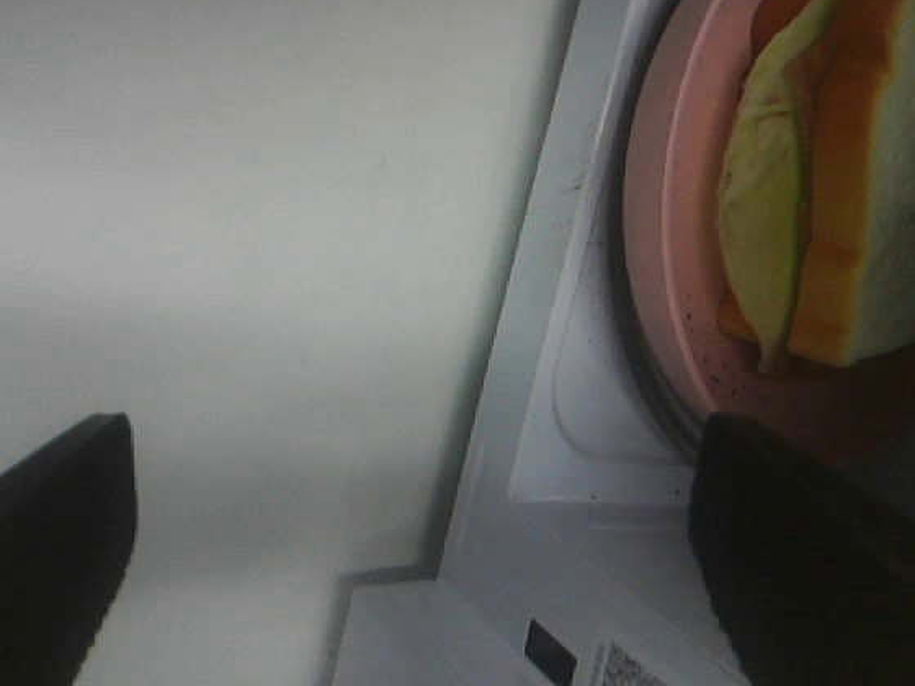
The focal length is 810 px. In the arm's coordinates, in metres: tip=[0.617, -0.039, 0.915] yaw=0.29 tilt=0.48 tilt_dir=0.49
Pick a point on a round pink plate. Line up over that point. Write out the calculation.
Round pink plate: pixel (840, 415)
Going straight down, the gripper lands at: (173, 236)
Offset right in the picture ≈ 0.220 m
Offset up in the picture ≈ -0.073 m
Picture right, in the arm's axes = (cos(yaw), sin(yaw)) = (cos(0.29), sin(0.29)) = (0.958, 0.286)
Picture up, in the arm's axes = (-sin(yaw), cos(yaw)) = (-0.286, 0.958)
Move = offset right × picture right + offset up × picture up = 0.220 × (0.958, 0.286) + (-0.073) × (-0.286, 0.958) = (0.232, -0.007) m
Goal = tip + move = (0.617, -0.039) + (0.232, -0.007) = (0.849, -0.046) m
Length of the move = √(0.232² + (-0.007)²) = 0.232 m
Lined up to begin with (within 0.02 m)? 0.232 ≥ 0.02, so no
